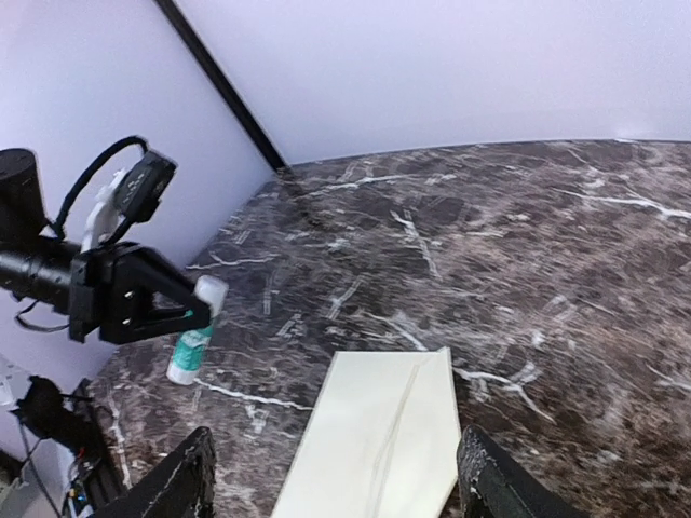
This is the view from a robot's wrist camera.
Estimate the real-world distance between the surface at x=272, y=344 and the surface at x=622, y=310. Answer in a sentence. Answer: In the real scene, the surface at x=272, y=344 and the surface at x=622, y=310 are separated by 38.4 cm, point to point.
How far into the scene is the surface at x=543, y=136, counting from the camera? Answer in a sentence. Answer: The estimated depth of the surface at x=543, y=136 from the camera is 49.1 cm.
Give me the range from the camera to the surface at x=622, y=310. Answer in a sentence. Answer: In this image, the depth of the surface at x=622, y=310 is roughly 24.9 cm.
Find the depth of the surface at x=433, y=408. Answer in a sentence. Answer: From the viewpoint of this photo, the surface at x=433, y=408 is 28.5 cm away.
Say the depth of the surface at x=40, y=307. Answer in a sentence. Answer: The surface at x=40, y=307 appears at a camera distance of 59.5 cm.
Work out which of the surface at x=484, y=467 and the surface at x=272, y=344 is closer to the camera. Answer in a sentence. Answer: Weighing the surface at x=484, y=467 against the surface at x=272, y=344 for camera distance, the nearer is the surface at x=484, y=467.
